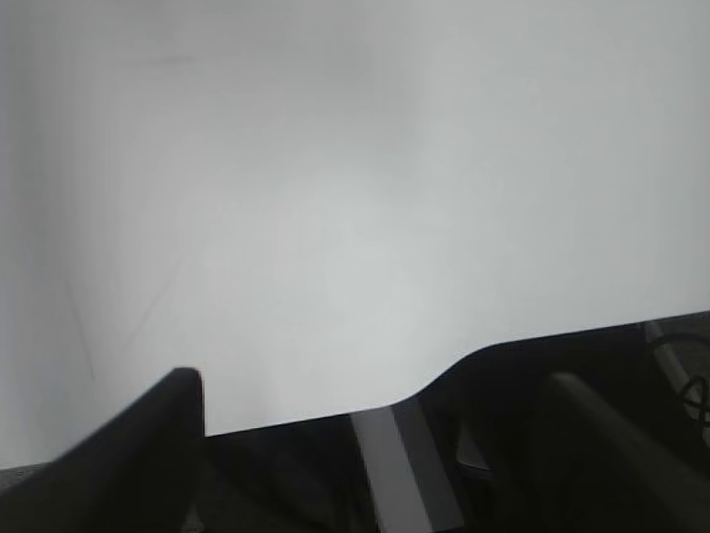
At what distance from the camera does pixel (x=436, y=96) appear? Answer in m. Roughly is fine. 0.27m
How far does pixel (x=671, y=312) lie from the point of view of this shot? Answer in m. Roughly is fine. 0.31m
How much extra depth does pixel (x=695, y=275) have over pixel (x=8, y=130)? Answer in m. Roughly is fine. 0.04m
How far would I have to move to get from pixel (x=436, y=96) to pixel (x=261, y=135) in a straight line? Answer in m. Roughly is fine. 0.08m
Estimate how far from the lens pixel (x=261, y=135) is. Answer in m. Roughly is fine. 0.27m
